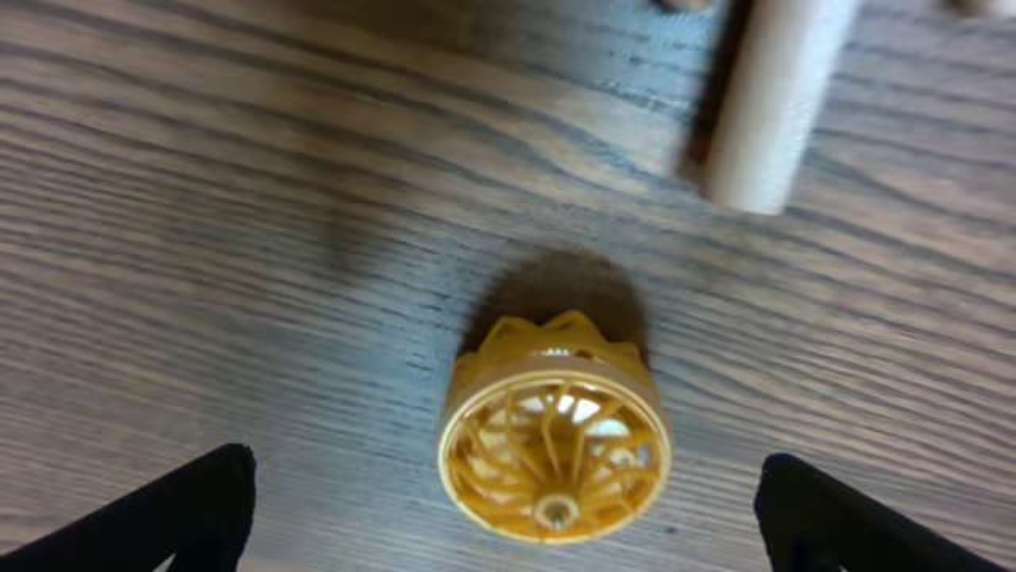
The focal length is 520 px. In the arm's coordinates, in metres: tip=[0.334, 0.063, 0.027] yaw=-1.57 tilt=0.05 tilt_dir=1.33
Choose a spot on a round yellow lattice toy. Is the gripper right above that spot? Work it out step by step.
Round yellow lattice toy: pixel (556, 447)
Going straight down, the gripper lands at: (508, 431)
Gap right in the picture ~ 0.010 m
Gap up in the picture ~ -0.003 m
Picture right, in the arm's axes = (cos(yaw), sin(yaw)) = (cos(-1.57), sin(-1.57)) = (0.001, -1.000)
Picture up, in the arm's axes = (-sin(yaw), cos(yaw)) = (1.000, 0.001)
Move = gap right * picture right + gap up * picture up = 0.010 * (0.001, -1.000) + (-0.003) * (1.000, 0.001) = (-0.003, -0.010) m
Target = tip + move = (0.334, 0.063) + (-0.003, -0.010) = (0.331, 0.053) m
Distance to move = sqrt((-0.003)**2 + (-0.010)**2) = 0.010 m
Lined up (within 0.02 m)? 0.010 < 0.02, so yes
